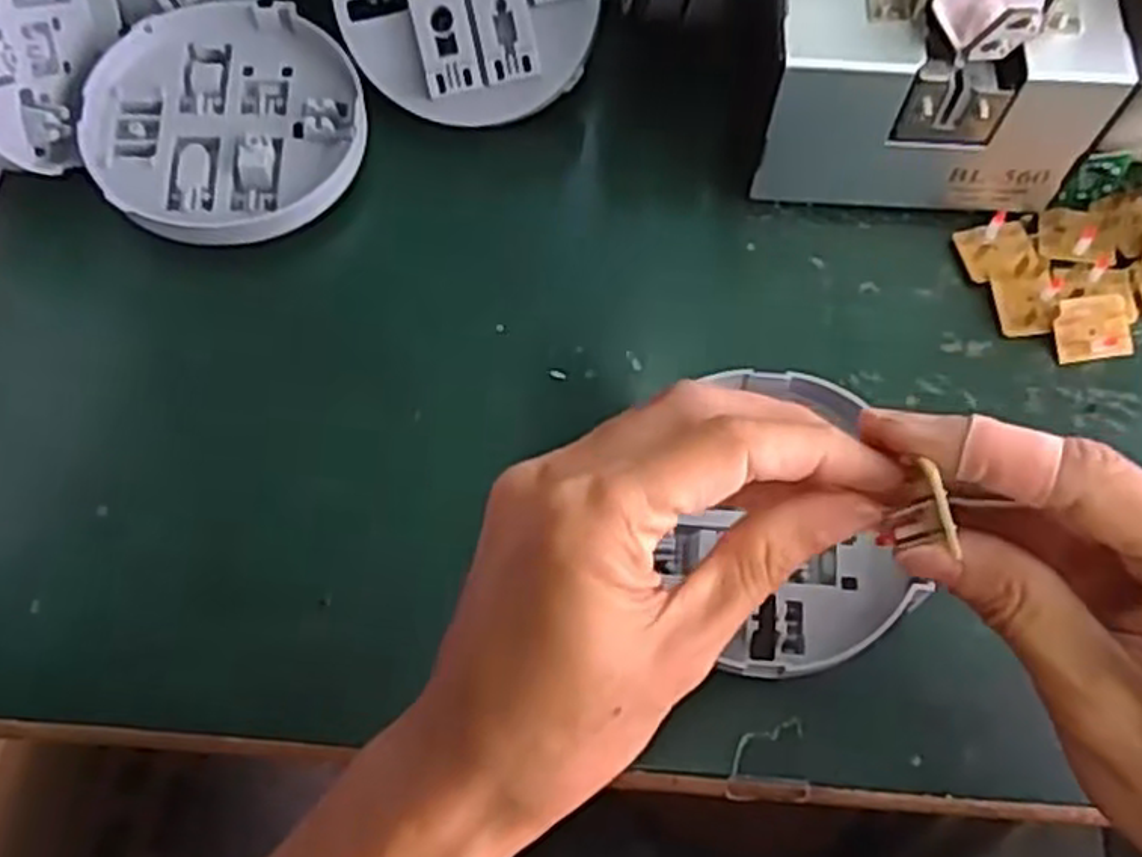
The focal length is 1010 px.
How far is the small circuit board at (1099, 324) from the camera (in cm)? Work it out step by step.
Edges: (1051, 322), (1135, 322)
True size ≈ 3.3 cm
Size in pixels = 1135 - 1051 = 84 px
Distance = focal length * true size / size in pixels = 1010 * 3.3 / 84 = 39.7 cm
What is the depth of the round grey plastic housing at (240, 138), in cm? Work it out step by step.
Edges: (76, 127), (368, 127)
True size ≈ 11.5 cm
Size in pixels = 368 - 76 = 292 px
Distance = focal length * true size / size in pixels = 1010 * 11.5 / 292 = 39.8 cm
